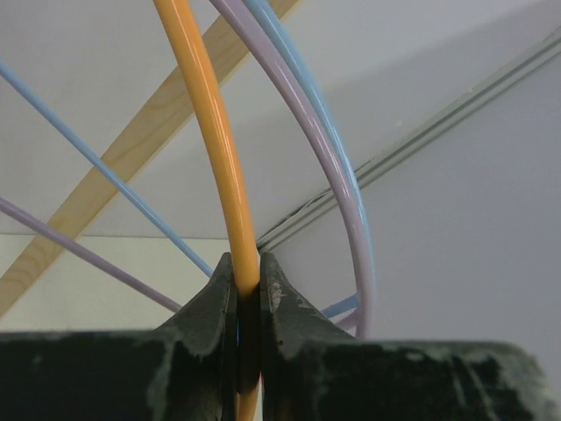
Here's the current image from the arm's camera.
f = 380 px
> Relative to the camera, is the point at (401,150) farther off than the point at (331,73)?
Yes
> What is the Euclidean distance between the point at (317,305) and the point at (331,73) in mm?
552 millimeters
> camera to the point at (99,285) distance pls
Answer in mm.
550 millimeters
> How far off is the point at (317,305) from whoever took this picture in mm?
884 millimeters
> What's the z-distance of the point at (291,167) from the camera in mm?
703 millimeters
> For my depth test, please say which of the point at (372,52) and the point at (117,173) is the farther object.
The point at (372,52)
